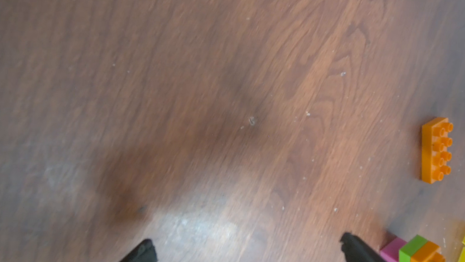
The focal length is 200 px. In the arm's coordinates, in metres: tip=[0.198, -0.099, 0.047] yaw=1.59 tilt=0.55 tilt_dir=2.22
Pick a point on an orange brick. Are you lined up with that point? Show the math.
Orange brick: pixel (426, 259)
Spot straight below the gripper: (225, 204)
Offset right in the picture ≈ 0.173 m
Offset up in the picture ≈ -0.070 m
Picture right, in the arm's axes = (cos(yaw), sin(yaw)) = (cos(1.59), sin(1.59)) = (-0.019, 1.000)
Picture up, in the arm's axes = (-sin(yaw), cos(yaw)) = (-1.000, -0.019)
Move = offset right × picture right + offset up × picture up = 0.173 × (-0.019, 1.000) + (-0.070) × (-1.000, -0.019) = (0.067, 0.174) m
New position = tip + move = (0.198, -0.099) + (0.067, 0.174) = (0.265, 0.075) m
Length of the move = √(0.067² + 0.174²) = 0.186 m
Lined up (within 0.02 m)? 0.186 ≥ 0.02, so no
